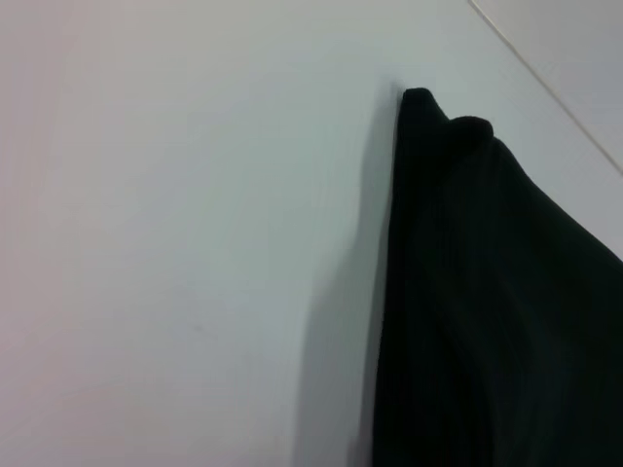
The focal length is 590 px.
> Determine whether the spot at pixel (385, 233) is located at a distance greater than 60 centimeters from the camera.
no
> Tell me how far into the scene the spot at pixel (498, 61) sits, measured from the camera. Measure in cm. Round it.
approx. 38 centimeters
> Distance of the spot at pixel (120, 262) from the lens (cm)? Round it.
approx. 18 centimeters
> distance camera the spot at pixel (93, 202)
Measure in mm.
approx. 177 millimeters
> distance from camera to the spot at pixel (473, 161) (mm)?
approx. 283 millimeters
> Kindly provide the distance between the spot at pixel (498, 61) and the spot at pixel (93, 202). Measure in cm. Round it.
approx. 29 centimeters
